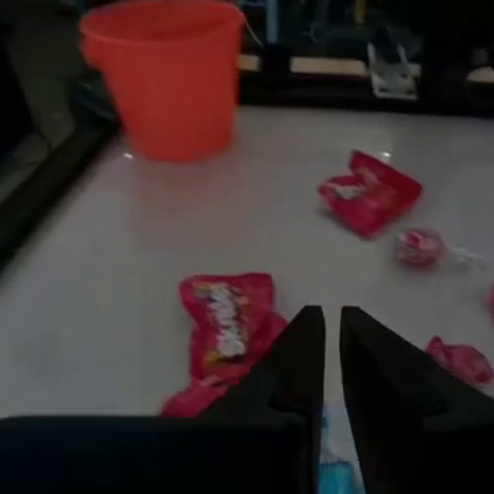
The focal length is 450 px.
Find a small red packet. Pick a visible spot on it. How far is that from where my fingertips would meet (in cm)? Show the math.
Where the fingertips would meet: at (337, 328), depth ≈ 11.0 cm
Small red packet: at (368, 196), depth ≈ 36.7 cm
Ahead = object depth - fingertip depth = 36.7 - 11.0 = 25.7 cm
Right of the fingertips ≈ 4.9 cm
Down from the fingertips ≈ -6.4 cm
Straight-line distance = sqrt(ahead^2 + right^2 + down^2) = sqrt(25.7^2 + 4.9^2 + (-6.4)^2) = 26.9 cm
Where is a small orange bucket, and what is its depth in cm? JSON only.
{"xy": [161, 45], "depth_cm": 36.1}
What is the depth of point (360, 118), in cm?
51.6
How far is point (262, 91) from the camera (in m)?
0.53
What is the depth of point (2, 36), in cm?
193.9
